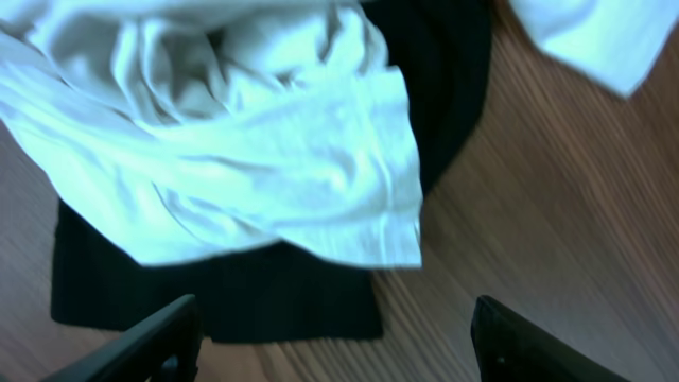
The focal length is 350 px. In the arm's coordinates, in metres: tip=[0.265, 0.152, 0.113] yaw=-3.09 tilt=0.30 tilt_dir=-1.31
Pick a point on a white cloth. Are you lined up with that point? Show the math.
White cloth: at (220, 152)
Where the gripper would land: (349, 231)
Offset right in the picture ≈ -0.060 m
Offset up in the picture ≈ 0.040 m
Picture right, in the arm's axes = (cos(yaw), sin(yaw)) = (cos(-3.09), sin(-3.09)) = (-0.999, -0.052)
Picture up, in the arm's axes = (-sin(yaw), cos(yaw)) = (0.052, -0.999)
Move = offset right × picture right + offset up × picture up = -0.060 × (-0.999, -0.052) + 0.040 × (0.052, -0.999) = (0.062, -0.037) m
Target = tip + move = (0.265, 0.152) + (0.062, -0.037) = (0.327, 0.115) m
Length of the move = √(0.062² + (-0.037)²) = 0.072 m
Lined up (within 0.02 m)? 0.072 ≥ 0.02, so no
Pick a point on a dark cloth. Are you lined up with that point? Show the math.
Dark cloth: at (274, 295)
Where the gripper would land: (349, 231)
Offset right in the picture ≈ -0.050 m
Offset up in the picture ≈ -0.054 m
Picture right, in the arm's axes = (cos(yaw), sin(yaw)) = (cos(-3.09), sin(-3.09)) = (-0.999, -0.052)
Picture up, in the arm's axes = (-sin(yaw), cos(yaw)) = (0.052, -0.999)
Move = offset right × picture right + offset up × picture up = -0.050 × (-0.999, -0.052) + (-0.054) × (0.052, -0.999) = (0.047, 0.057) m
Target = tip + move = (0.265, 0.152) + (0.047, 0.057) = (0.312, 0.209) m
Length of the move = √(0.047² + 0.057²) = 0.074 m
Lined up (within 0.02 m)? 0.074 ≥ 0.02, so no
